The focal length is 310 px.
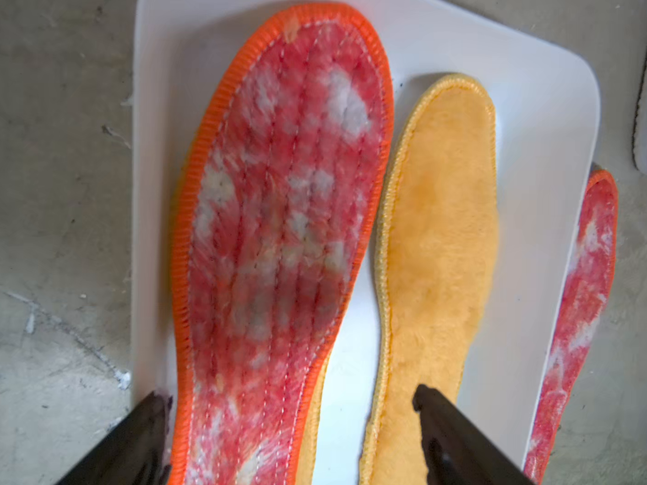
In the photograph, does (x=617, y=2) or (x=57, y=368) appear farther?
(x=617, y=2)

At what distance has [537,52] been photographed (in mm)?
137

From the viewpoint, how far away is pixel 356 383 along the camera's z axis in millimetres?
167

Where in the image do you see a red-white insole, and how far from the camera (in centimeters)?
[280,213], 11.1 centimeters

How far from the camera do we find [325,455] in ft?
0.550

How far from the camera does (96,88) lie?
3.82 inches

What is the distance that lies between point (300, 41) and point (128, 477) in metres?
0.123

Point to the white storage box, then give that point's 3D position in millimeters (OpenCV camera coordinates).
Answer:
(538, 122), at (107, -57, 163)

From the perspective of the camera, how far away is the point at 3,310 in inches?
3.82

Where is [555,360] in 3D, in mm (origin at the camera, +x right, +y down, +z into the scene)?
(164, 79, 237)

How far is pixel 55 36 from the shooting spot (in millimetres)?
90

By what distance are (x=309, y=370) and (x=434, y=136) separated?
0.371 ft

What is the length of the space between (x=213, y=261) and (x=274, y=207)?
27 millimetres

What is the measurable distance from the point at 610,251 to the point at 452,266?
0.515 ft

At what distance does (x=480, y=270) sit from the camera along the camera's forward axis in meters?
0.175

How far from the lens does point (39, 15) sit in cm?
8.7

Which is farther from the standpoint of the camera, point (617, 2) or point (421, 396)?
point (617, 2)

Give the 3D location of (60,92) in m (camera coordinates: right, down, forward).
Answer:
(-0.087, -0.046, 0.093)

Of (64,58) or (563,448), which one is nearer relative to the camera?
(64,58)
